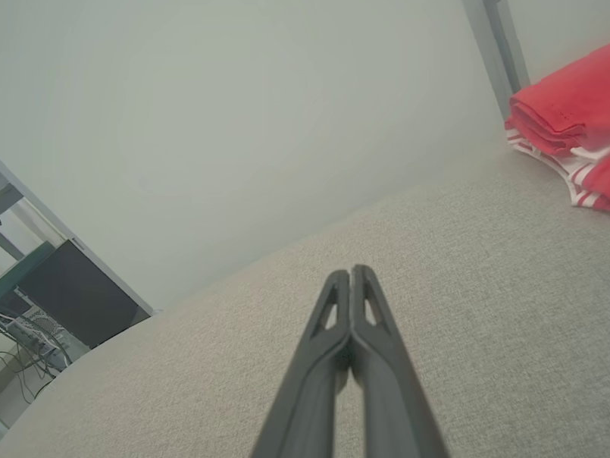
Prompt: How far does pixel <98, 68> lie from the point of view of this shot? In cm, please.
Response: 77.4 cm

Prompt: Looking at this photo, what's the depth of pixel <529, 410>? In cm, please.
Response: 17.4 cm

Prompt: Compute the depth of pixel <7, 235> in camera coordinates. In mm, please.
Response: 1788 mm

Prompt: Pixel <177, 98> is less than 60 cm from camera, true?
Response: No

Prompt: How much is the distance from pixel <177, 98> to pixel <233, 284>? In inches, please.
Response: 18.0 in

